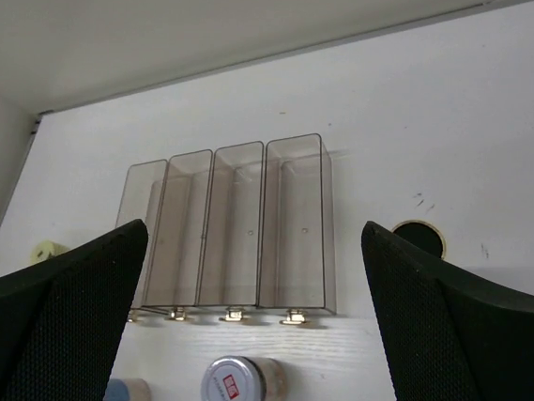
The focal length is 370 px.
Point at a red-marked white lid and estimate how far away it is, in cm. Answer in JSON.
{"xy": [233, 384], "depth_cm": 35.9}
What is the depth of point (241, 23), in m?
0.624
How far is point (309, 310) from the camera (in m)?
0.445
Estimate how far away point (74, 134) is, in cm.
79.0
